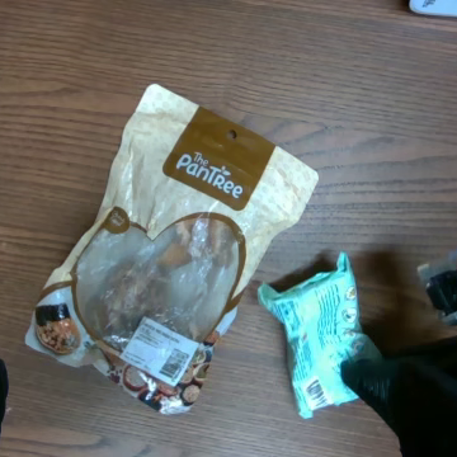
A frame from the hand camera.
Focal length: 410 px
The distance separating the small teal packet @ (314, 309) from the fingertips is 8.9 in.
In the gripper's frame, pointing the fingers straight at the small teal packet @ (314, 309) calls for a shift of 3.5 in to the right and 4.4 in down.
